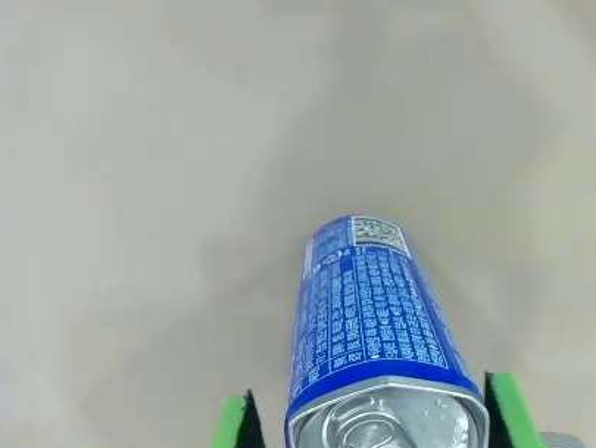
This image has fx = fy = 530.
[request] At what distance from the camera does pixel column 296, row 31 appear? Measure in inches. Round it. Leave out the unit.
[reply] 9
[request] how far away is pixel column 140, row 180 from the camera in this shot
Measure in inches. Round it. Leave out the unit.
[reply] 9
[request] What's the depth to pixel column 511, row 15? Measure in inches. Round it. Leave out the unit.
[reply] 8
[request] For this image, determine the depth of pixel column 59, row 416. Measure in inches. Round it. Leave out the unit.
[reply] 11
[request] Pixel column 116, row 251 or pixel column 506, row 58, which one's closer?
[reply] pixel column 506, row 58
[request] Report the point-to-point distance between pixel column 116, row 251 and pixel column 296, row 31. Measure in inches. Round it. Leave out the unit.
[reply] 5
